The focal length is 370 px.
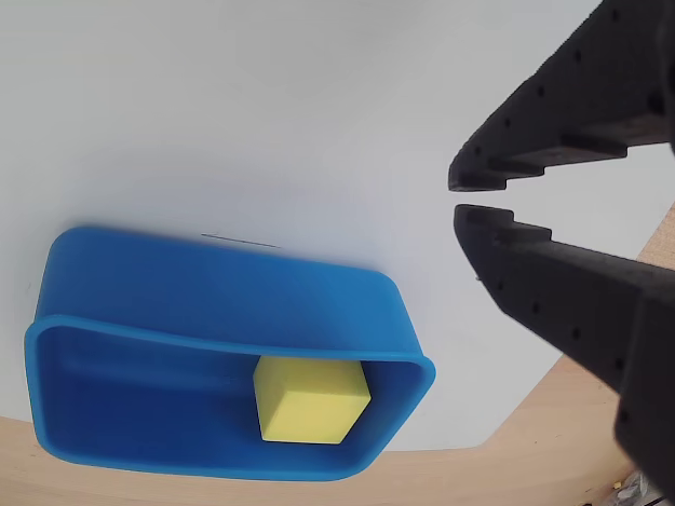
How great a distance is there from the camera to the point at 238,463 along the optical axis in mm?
282

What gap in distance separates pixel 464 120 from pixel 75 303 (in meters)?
0.24

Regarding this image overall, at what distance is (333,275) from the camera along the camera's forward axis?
25.4 cm

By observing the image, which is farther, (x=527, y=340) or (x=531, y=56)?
(x=527, y=340)

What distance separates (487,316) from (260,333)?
20.7 centimetres

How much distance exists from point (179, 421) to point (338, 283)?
0.584ft

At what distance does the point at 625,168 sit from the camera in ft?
0.87

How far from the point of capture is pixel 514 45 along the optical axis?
215 millimetres

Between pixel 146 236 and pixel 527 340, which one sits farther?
pixel 527 340

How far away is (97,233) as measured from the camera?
0.22 m

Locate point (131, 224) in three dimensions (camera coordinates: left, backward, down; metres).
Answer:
(0.131, -0.231, -0.018)

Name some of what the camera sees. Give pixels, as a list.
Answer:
- cube [311, 398]

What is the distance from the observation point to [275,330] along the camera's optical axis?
209 mm

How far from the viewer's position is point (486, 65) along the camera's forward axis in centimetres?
21.8

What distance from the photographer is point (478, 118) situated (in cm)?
23.2

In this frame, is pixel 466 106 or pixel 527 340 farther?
pixel 527 340

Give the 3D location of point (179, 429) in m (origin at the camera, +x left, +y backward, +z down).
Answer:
(0.126, -0.284, 0.142)

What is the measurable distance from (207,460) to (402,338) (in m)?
0.18
